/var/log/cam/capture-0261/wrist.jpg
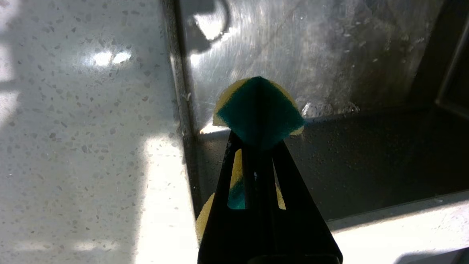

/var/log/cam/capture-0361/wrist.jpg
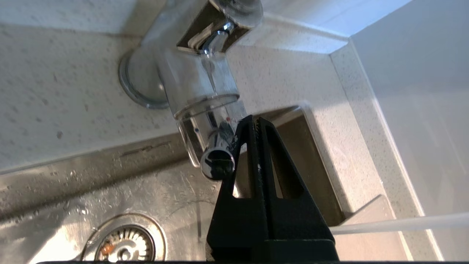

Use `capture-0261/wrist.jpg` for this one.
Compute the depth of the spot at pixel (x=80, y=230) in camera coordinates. ~19.4 centimetres.
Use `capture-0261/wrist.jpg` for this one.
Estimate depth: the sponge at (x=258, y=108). ~10.6 centimetres.
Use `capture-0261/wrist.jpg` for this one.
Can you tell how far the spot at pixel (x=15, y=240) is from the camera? ~18.5 centimetres.
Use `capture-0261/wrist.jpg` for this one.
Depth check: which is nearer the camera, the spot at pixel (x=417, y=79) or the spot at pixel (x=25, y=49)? The spot at pixel (x=25, y=49).
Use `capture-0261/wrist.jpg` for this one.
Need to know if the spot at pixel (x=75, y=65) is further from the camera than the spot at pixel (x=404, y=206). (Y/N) N.
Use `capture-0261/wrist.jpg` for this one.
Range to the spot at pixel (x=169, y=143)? ~17.8 centimetres.
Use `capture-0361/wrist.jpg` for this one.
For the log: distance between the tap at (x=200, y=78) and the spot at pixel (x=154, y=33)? ~4.5 centimetres.
